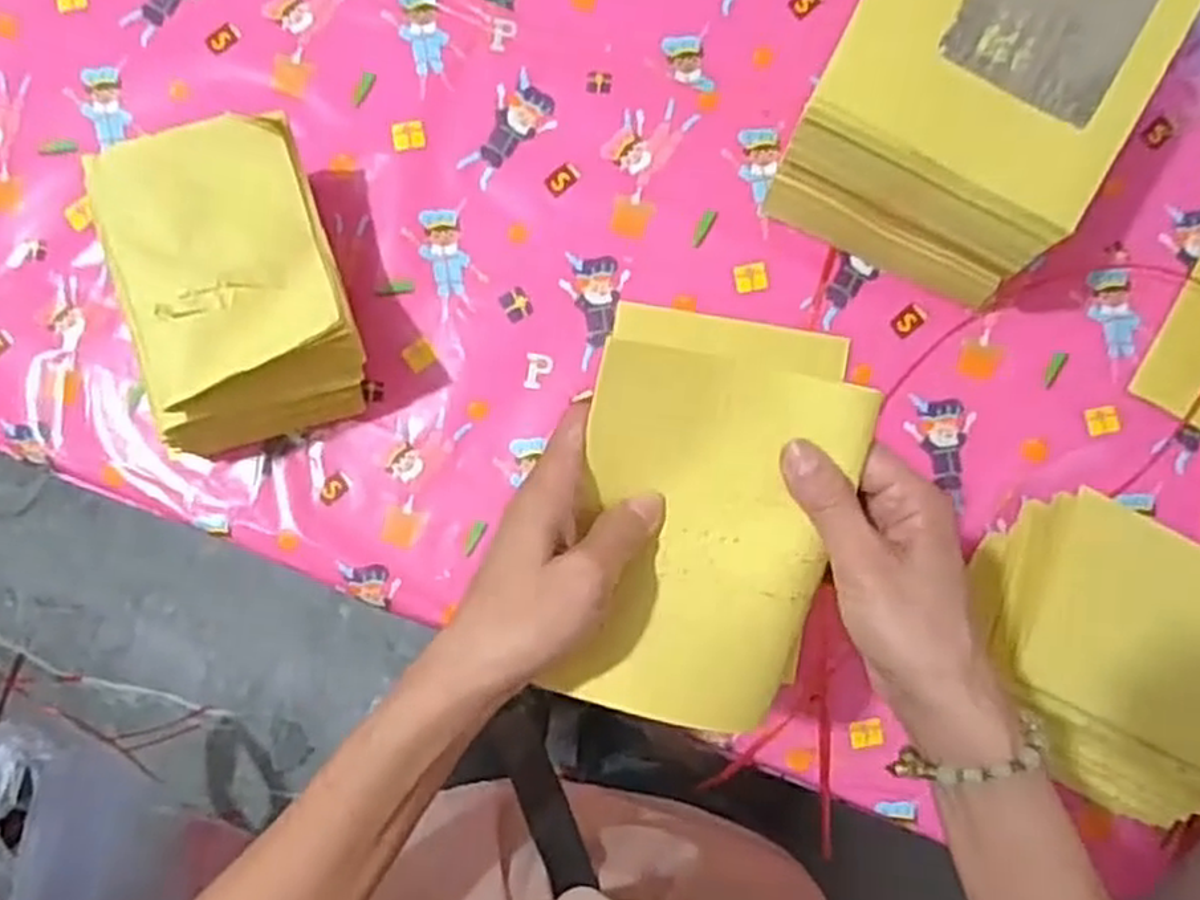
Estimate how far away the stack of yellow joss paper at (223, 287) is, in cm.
59.2
